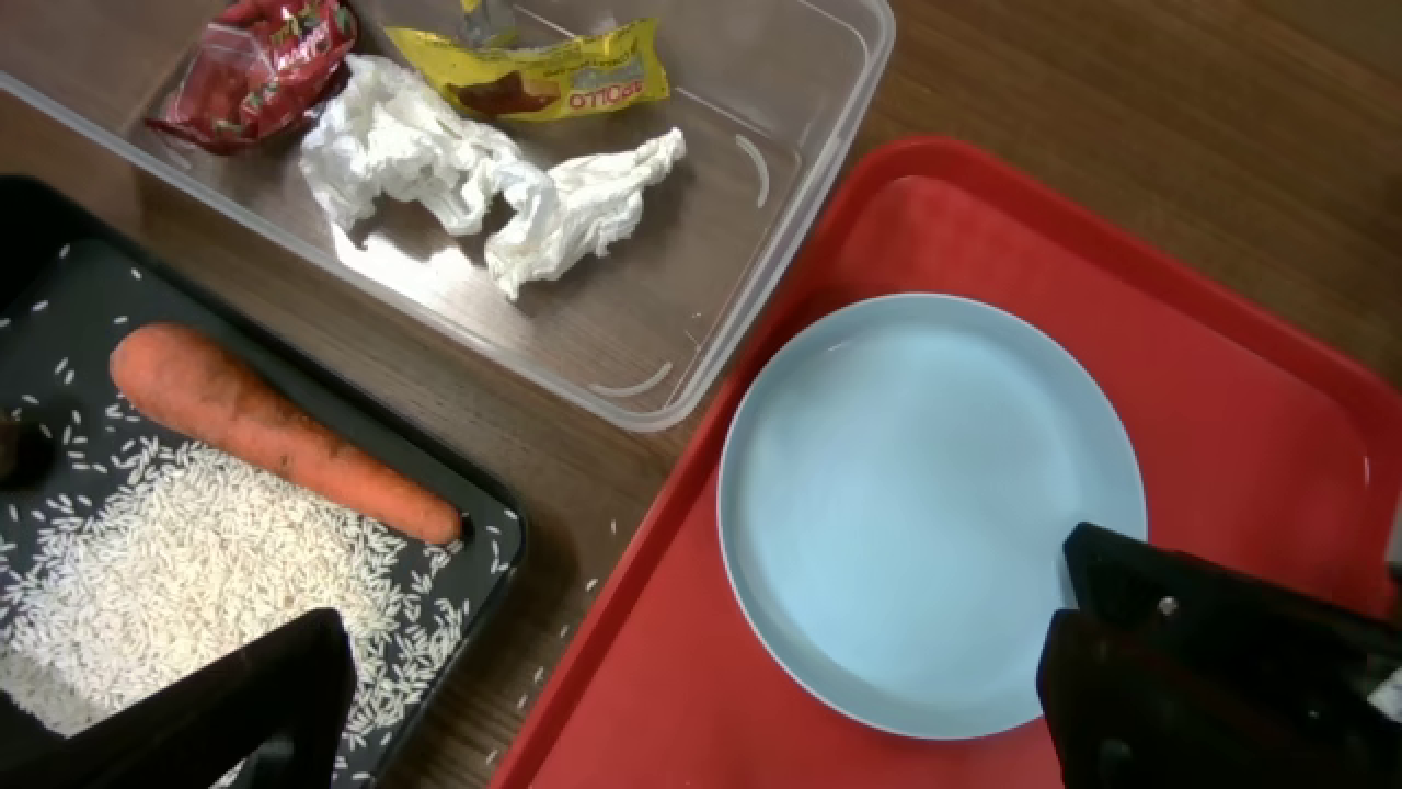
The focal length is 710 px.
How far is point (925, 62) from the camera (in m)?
0.368
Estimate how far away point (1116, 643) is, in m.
0.082
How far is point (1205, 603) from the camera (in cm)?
21.8
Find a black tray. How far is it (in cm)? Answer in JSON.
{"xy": [75, 266], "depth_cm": 31.5}
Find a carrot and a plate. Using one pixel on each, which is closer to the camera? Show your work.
Carrot: pixel (182, 380), depth ≈ 27.5 cm
Plate: pixel (927, 441), depth ≈ 32.3 cm
Depths: 27.5 < 32.3
Answer: carrot
